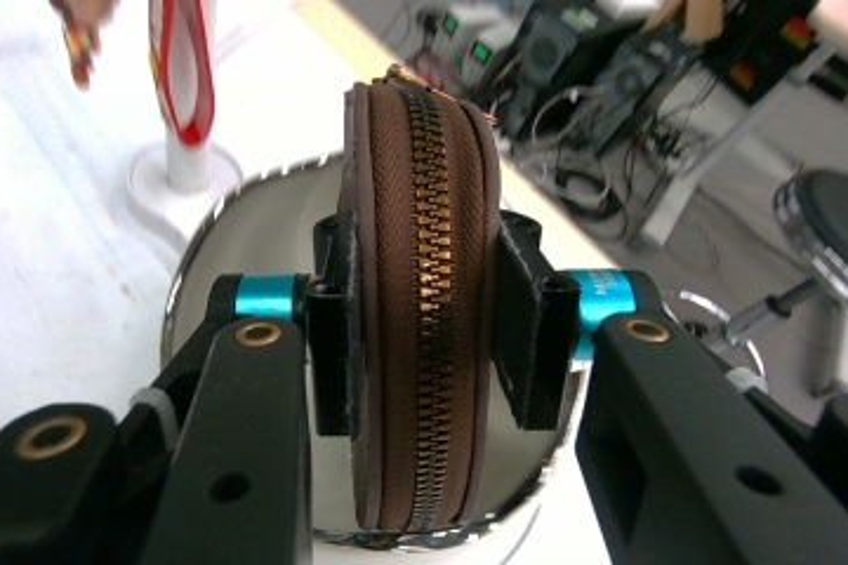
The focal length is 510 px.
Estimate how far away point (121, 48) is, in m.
0.32
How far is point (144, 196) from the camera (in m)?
0.24
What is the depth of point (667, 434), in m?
0.06
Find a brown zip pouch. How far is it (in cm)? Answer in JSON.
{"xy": [420, 158], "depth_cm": 9.8}
